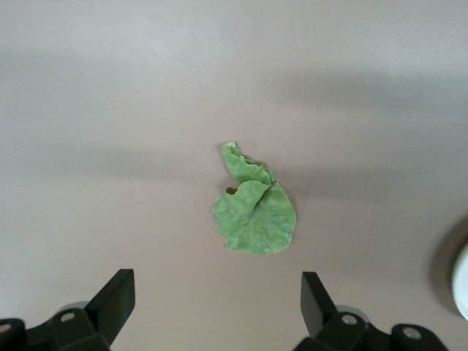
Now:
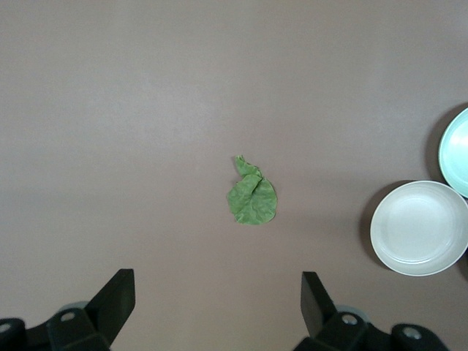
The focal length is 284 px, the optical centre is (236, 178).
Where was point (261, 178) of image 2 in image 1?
[270, 184]
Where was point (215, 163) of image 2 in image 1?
[188, 155]
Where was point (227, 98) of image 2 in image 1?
[204, 29]
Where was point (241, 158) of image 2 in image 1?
[235, 149]
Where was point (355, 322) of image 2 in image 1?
on the gripper
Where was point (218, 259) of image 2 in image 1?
[201, 296]
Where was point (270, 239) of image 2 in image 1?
[282, 273]
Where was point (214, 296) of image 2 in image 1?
[199, 338]
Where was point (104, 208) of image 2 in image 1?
[20, 221]
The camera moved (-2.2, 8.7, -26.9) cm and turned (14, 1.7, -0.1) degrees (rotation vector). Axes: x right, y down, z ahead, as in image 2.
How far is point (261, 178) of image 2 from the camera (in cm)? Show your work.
Same point in image 1: (270, 184)
Lens distortion: small
With the camera's turn undone = (270, 184) rotated by (-14, -1.7, 0.1) degrees = (262, 255)
Parallax in y = 255 − 178 = 77 px
Pixels from centre = 255 − 178 = 77 px
Depth = (focal length × move down − pixels from centre × move ahead) / parallax = (284 × 8.7 − 77 × (-26.9)) / 77 = (2470.8 − (-2071.3)) / 77 = 4542.1 / 77 = 59.0 cm
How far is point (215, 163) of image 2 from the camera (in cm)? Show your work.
Same point in image 1: (188, 155)
Lens distortion: small
With the camera's turn undone = (188, 155) rotated by (-14, -1.7, 0.1) degrees = (179, 225)
Parallax in y = 225 − 163 = 62 px
Pixels from centre = 225 − 178 = 47 px
Depth = (focal length × move down − pixels from centre × move ahead) / parallax = (284 × 8.7 − 47 × (-26.9)) / 62 = (2470.8 − (-1264.3)) / 62 = 3735.1 / 62 = 60.2 cm
